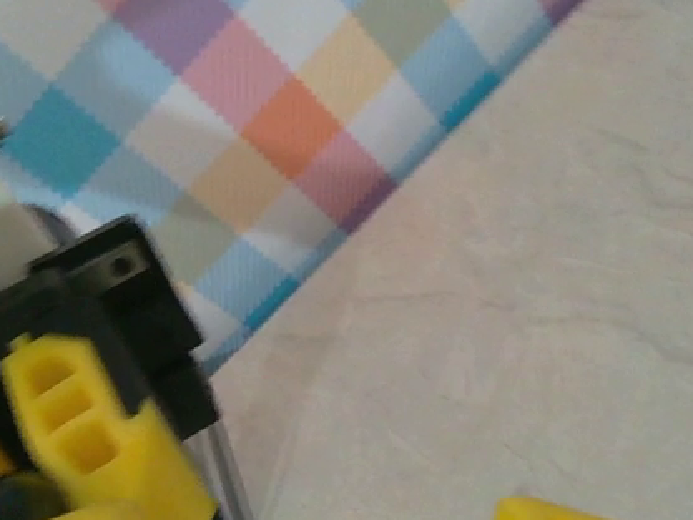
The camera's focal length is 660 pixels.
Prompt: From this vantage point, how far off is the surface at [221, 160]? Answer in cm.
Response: 72.0 centimeters.

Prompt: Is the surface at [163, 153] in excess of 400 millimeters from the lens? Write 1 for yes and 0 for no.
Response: 1

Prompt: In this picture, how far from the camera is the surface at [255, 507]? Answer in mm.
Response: 601 millimeters.

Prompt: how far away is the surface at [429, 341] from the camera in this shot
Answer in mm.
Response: 584 millimeters.

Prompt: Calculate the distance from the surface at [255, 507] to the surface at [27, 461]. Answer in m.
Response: 0.485 meters.

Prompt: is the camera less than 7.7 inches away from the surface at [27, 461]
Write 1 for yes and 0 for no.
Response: 1

